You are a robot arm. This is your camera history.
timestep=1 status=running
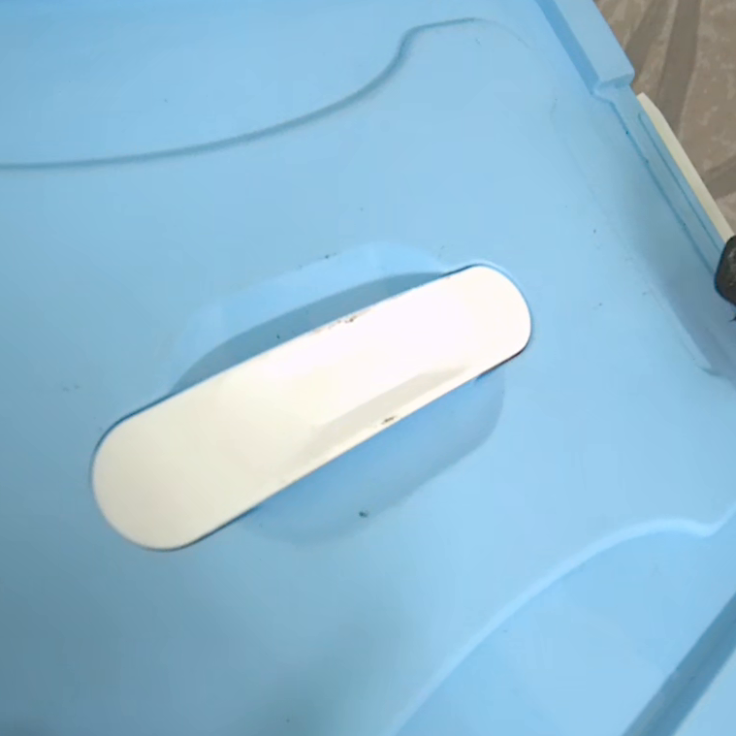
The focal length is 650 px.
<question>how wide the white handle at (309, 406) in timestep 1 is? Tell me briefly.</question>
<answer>Best guess: 2.5 cm.</answer>
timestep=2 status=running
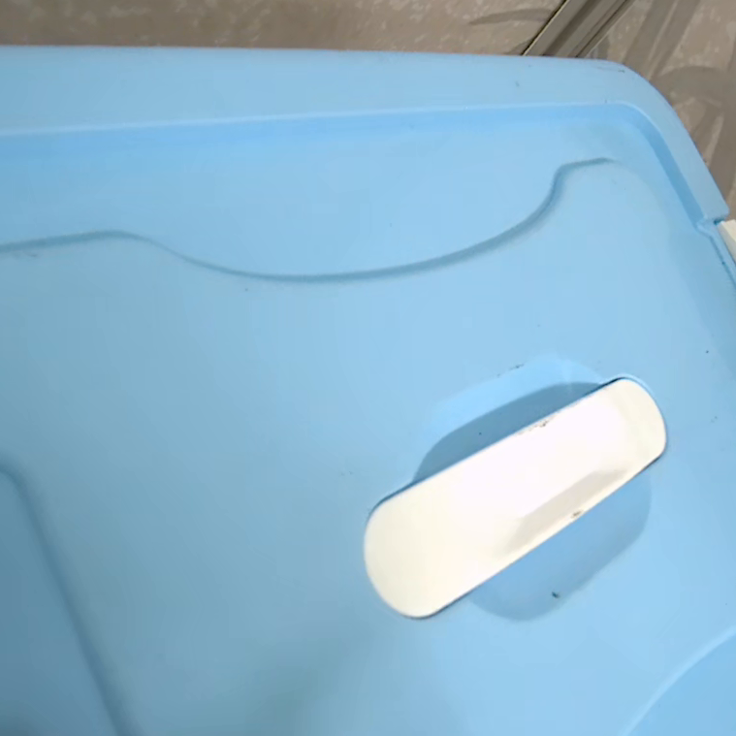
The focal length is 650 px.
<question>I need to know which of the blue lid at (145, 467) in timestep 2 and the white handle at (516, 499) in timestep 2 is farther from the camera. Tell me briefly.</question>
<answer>The white handle is more distant.</answer>
